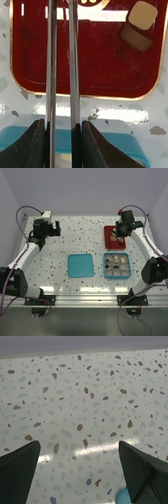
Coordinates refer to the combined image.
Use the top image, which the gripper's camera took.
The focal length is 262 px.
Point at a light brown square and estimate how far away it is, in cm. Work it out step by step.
Pixel: (142, 17)
Edge pixels: (137, 27), (148, 3)
Apparent span = √((148 − 137)² + (27 − 3)²) = 26 px
Physical span ≈ 2.7 cm
Depth = focal length × physical span ÷ apparent span = 262 × 2.7 ÷ 26 = 27.2 cm
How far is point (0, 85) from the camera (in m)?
0.32
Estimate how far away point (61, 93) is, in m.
0.31
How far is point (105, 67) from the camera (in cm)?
30.7
